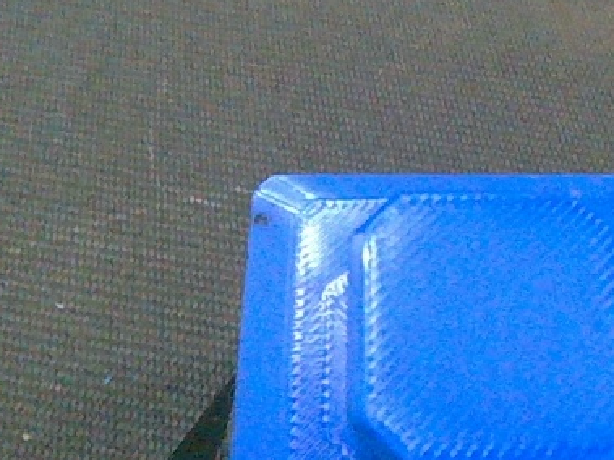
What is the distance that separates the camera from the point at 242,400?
6.5cm

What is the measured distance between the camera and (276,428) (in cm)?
6.3

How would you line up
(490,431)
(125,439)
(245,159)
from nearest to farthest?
(490,431)
(125,439)
(245,159)

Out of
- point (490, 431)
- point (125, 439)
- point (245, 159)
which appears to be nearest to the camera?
point (490, 431)

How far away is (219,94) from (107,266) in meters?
0.05

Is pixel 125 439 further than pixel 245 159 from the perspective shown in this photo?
No

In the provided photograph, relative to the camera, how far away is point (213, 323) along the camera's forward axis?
0.453 ft

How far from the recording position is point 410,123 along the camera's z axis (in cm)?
16.0

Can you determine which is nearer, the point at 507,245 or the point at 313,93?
the point at 507,245

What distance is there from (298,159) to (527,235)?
3.78 inches

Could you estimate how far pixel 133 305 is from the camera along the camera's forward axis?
0.14 m

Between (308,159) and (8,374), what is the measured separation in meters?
0.08

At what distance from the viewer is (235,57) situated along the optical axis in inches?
6.79

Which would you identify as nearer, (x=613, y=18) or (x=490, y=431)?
(x=490, y=431)

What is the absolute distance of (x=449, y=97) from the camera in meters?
0.16

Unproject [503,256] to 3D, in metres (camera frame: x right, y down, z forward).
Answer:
(0.020, 0.003, 0.064)

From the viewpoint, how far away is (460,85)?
0.540 feet

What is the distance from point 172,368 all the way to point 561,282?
91 millimetres

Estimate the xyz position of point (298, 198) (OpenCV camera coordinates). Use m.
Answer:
(-0.001, -0.003, 0.072)

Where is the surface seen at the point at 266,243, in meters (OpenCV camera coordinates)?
(-0.004, 0.001, 0.071)

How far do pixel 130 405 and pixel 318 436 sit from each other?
0.08 meters

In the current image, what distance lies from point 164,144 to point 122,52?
3.2cm

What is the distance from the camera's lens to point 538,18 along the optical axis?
176 mm
